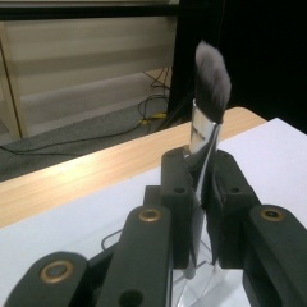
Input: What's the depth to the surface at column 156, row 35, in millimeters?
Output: Maybe 1685 millimeters.
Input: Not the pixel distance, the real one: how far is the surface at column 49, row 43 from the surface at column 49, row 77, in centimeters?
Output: roughly 17.1 centimeters
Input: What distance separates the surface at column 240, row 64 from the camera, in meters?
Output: The camera is 1.327 meters from the surface at column 240, row 64.
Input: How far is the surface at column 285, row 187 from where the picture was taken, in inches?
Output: 17.5 inches from the camera.
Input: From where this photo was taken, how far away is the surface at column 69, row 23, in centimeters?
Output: Estimated at 133.4 centimeters.
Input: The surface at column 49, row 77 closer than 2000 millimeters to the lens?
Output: Yes.
